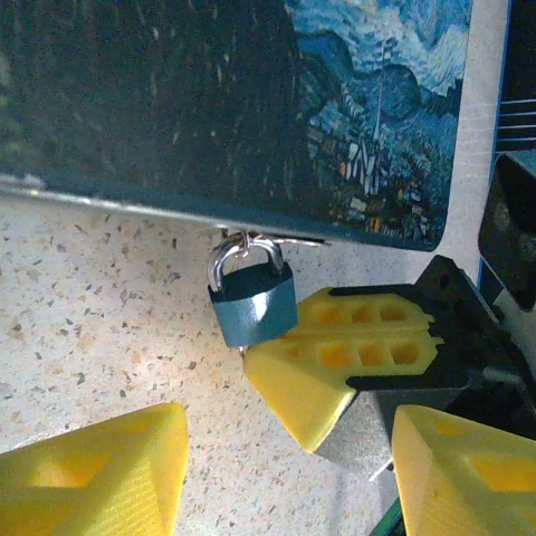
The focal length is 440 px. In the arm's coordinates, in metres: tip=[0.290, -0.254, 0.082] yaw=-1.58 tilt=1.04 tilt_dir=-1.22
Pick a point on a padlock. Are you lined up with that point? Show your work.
Padlock: at (252, 302)
Spot straight below the gripper: (94, 359)
Gap right in the image ≈ 0.021 m
Gap up in the image ≈ 0.020 m
Image right, in the arm's axes = (cos(yaw), sin(yaw)) = (cos(-1.58), sin(-1.58)) = (-0.009, -1.000)
Image up, in the arm's axes = (-sin(yaw), cos(yaw)) = (1.000, -0.009)
Move = gap right · image right + gap up · image up = 0.021 · (-0.009, -1.000) + 0.020 · (1.000, -0.009) = (0.020, -0.021) m
Goal = tip + move = (0.290, -0.254) + (0.020, -0.021) = (0.310, -0.275) m
Length of the move = √(0.020² + (-0.021)²) = 0.029 m
Lined up (within 0.02 m)? 0.029 ≥ 0.02, so no
